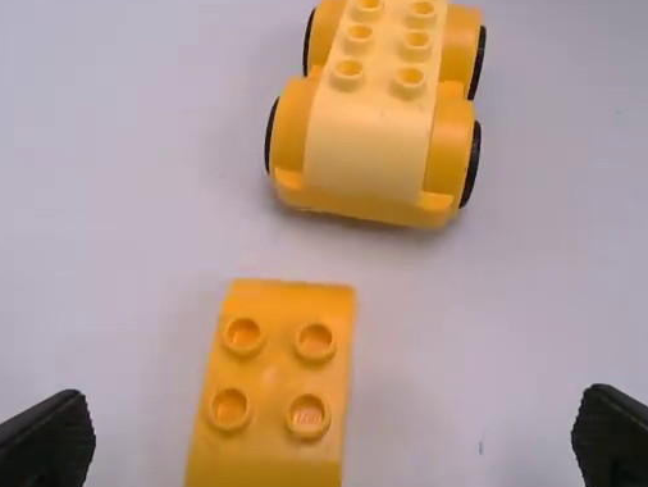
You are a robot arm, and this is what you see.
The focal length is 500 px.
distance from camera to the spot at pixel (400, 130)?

Somewhere near 12.9 centimeters.

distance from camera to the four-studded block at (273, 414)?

Somewhere near 10.2 centimeters.

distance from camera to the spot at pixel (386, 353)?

Somewhere near 13.5 centimeters.

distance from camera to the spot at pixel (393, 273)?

Somewhere near 14.8 centimeters.

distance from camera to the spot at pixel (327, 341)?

Somewhere near 11.2 centimeters.

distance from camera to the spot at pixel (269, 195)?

Somewhere near 16.4 centimeters.

